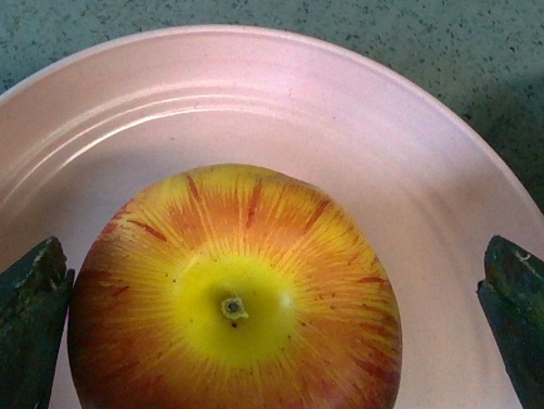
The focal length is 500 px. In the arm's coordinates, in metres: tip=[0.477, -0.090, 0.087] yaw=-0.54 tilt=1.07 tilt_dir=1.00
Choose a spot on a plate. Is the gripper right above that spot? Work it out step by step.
Plate: at (144, 107)
Spot straight below the gripper: (265, 244)
Offset right in the picture ≈ -0.033 m
Offset up in the picture ≈ 0.067 m
Picture right, in the arm's axes = (cos(yaw), sin(yaw)) = (cos(-0.54), sin(-0.54)) = (0.858, -0.514)
Picture up, in the arm's axes = (-sin(yaw), cos(yaw)) = (0.514, 0.858)
Move = offset right × picture right + offset up × picture up = -0.033 × (0.858, -0.514) + 0.067 × (0.514, 0.858) = (0.006, 0.074) m
New position = tip + move = (0.477, -0.090) + (0.006, 0.074) = (0.483, -0.016) m
Distance to move = √(0.006² + 0.074²) = 0.074 m
Lined up (within 0.02 m)? 0.074 ≥ 0.02, so no
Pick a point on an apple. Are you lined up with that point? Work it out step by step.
Apple: at (235, 308)
Spot straight below the gripper: (265, 244)
Offset right in the picture ≈ -0.007 m
Offset up in the picture ≈ -0.014 m
Picture right, in the arm's axes = (cos(yaw), sin(yaw)) = (cos(-0.54), sin(-0.54)) = (0.858, -0.514)
Picture up, in the arm's axes = (-sin(yaw), cos(yaw)) = (0.514, 0.858)
Move = offset right × picture right + offset up × picture up = -0.007 × (0.858, -0.514) + (-0.014) × (0.514, 0.858) = (-0.013, -0.008) m
New position = tip + move = (0.477, -0.090) + (-0.013, -0.008) = (0.464, -0.098) m
Distance to move = √((-0.013)² + (-0.008)²) = 0.015 m
Lined up (within 0.02 m)? 0.015 < 0.02, so yes
